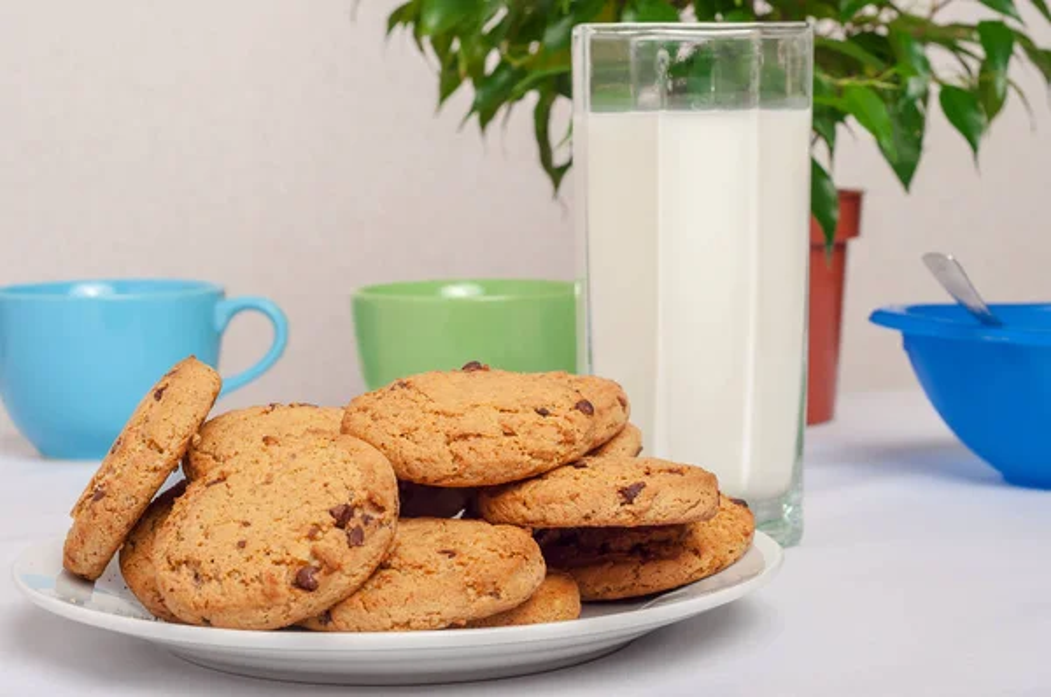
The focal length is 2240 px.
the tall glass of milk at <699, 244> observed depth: 71 cm
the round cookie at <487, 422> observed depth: 60 cm
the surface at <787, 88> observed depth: 71 cm
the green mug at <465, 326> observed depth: 85 cm
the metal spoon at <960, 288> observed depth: 83 cm
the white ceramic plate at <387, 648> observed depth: 56 cm
